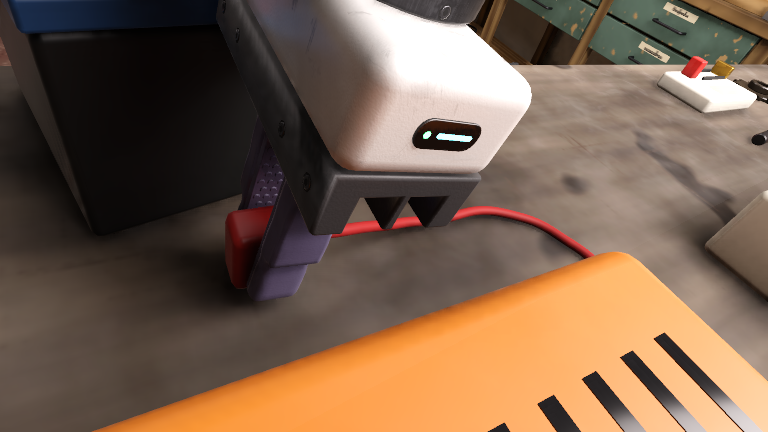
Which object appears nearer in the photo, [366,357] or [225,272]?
[366,357]

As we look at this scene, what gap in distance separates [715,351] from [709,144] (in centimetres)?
49.3

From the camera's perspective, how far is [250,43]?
0.429 ft

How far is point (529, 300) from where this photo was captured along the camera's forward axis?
0.09 meters

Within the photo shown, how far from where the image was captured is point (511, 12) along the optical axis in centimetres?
283.7

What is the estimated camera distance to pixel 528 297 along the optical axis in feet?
0.30

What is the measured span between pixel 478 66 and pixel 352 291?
0.486ft

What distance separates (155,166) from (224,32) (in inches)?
3.08

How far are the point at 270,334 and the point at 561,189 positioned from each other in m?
0.25

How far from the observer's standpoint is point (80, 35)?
14.6 cm

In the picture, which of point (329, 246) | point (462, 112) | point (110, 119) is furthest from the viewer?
point (329, 246)

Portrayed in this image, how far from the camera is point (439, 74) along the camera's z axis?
83 millimetres

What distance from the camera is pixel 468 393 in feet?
0.23

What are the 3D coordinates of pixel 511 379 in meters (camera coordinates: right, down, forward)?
(0.023, 0.029, 0.075)

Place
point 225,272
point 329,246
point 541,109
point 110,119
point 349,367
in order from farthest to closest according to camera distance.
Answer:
1. point 541,109
2. point 329,246
3. point 225,272
4. point 110,119
5. point 349,367

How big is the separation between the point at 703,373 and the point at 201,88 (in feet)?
0.65

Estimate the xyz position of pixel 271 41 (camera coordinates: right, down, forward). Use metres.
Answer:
(-0.031, -0.047, 0.115)

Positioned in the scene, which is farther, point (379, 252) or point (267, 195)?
point (379, 252)

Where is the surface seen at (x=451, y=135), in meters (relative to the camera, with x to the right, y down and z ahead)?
(0.015, -0.018, 0.095)

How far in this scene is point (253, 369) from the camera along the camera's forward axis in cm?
17.6

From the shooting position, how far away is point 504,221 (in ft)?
0.94

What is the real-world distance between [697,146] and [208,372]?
0.52 meters

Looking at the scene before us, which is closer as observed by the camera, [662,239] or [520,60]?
[662,239]
